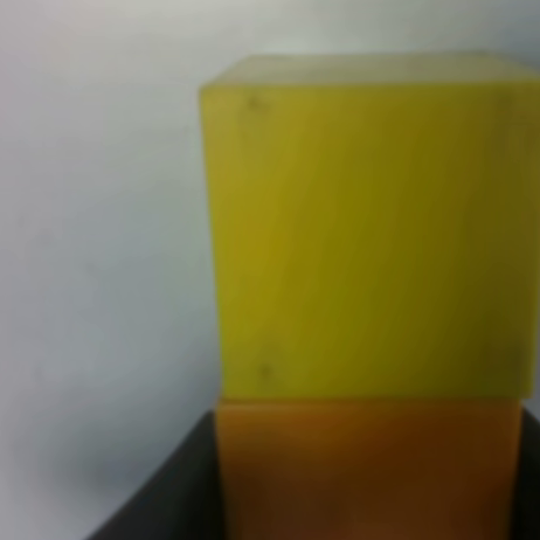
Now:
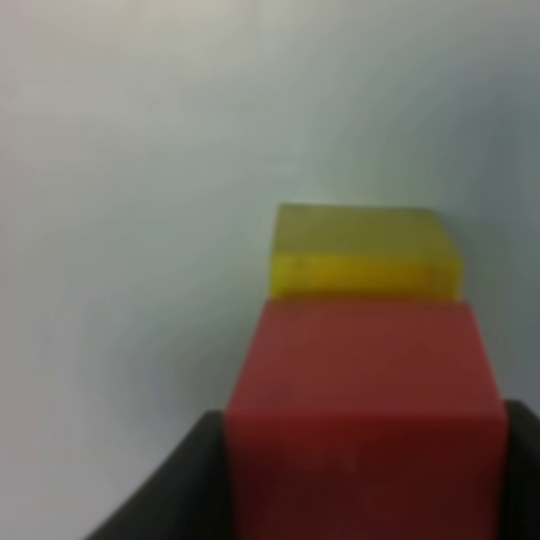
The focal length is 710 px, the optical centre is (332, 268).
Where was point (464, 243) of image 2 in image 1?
out of view
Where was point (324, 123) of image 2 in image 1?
out of view
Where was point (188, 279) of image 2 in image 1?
[146, 182]
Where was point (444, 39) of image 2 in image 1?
out of view
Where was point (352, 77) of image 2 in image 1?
out of view
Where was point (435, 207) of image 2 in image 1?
[530, 42]
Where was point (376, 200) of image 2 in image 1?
[434, 36]
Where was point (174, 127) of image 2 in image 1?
out of view
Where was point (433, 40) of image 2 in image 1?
out of view
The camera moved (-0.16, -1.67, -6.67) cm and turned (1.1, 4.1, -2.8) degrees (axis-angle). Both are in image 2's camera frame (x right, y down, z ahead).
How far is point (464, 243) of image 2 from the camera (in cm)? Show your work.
Match in image 1: out of view, so can't triangulate
Depth by eye ≈ 18.9 cm
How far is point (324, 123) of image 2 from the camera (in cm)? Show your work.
Match in image 1: out of view, so can't triangulate
Depth by eye ≈ 17.5 cm
